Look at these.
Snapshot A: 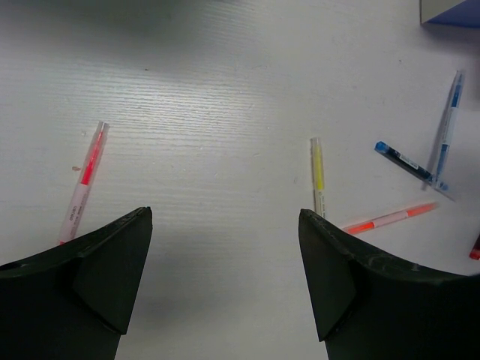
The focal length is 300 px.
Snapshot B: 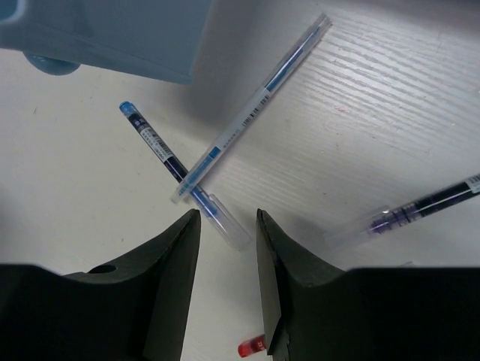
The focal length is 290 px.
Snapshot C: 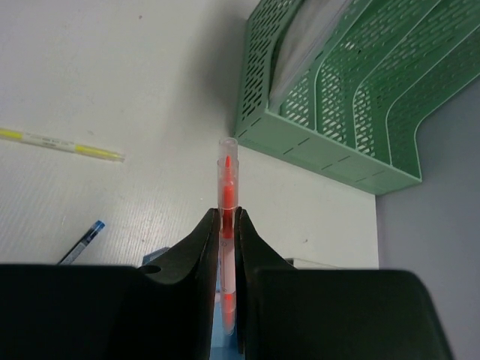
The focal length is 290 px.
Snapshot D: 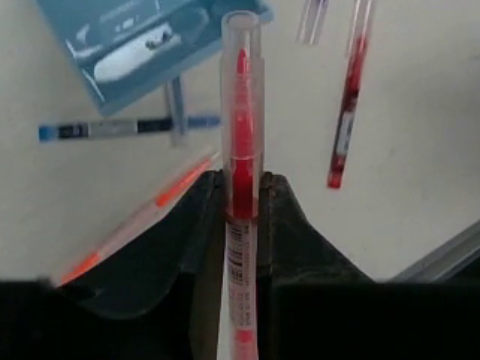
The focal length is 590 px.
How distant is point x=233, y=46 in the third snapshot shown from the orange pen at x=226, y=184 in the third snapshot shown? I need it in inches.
17.0
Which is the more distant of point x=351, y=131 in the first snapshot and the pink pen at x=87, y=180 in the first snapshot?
point x=351, y=131 in the first snapshot
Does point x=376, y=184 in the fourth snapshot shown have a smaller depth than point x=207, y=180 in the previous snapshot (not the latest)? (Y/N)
N
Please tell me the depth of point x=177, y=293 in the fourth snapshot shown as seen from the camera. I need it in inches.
3.0
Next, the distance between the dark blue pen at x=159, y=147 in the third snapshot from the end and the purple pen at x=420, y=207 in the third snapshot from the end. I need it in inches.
6.9
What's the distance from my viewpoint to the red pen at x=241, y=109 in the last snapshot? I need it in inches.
5.1
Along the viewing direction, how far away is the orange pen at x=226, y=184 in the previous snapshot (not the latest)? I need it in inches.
5.2
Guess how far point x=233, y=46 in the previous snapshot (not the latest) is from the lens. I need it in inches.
19.5
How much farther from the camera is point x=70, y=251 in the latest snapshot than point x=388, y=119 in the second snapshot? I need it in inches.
8.5
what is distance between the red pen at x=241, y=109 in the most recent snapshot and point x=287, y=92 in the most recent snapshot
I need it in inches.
10.9
